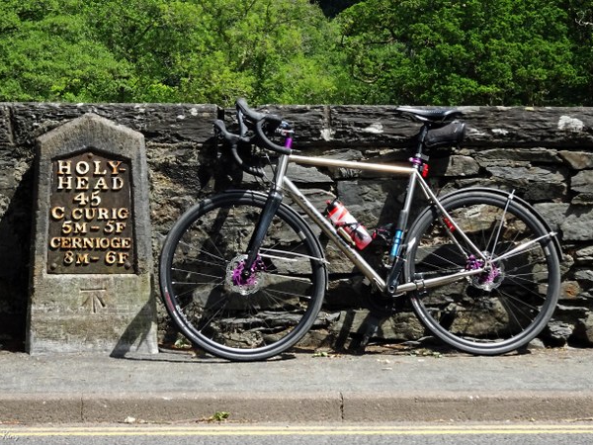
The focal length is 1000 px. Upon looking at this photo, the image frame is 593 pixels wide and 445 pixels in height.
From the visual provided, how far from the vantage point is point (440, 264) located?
649cm

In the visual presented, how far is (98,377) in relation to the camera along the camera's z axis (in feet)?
18.1

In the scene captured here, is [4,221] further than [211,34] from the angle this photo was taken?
No

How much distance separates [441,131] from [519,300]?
1246 mm

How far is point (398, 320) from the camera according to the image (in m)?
6.51

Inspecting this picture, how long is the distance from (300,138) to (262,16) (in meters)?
42.4

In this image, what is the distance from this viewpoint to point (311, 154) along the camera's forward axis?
6.45 meters

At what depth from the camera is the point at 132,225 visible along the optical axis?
6.27 metres

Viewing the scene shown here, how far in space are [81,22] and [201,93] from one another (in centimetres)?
564

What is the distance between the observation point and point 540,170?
650 cm

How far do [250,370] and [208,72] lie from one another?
36.7 meters

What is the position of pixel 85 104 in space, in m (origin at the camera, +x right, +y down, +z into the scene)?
(-1.38, -0.77, 6.54)

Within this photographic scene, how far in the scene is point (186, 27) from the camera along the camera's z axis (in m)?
45.8

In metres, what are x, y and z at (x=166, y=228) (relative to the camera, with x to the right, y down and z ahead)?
(-0.84, 0.04, 6.48)

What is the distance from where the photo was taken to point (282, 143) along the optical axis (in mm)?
6281

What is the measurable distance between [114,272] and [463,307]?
89.0 inches

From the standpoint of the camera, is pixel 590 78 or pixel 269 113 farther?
pixel 590 78

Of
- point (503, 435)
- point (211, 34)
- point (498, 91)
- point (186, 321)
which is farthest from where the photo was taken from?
point (211, 34)

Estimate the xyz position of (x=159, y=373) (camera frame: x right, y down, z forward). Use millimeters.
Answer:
(-778, 856, 5677)

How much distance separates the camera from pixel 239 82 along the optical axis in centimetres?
4166

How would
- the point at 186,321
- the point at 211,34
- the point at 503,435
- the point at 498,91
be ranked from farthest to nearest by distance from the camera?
the point at 211,34, the point at 498,91, the point at 186,321, the point at 503,435

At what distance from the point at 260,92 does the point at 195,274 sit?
40204 mm

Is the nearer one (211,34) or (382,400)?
(382,400)
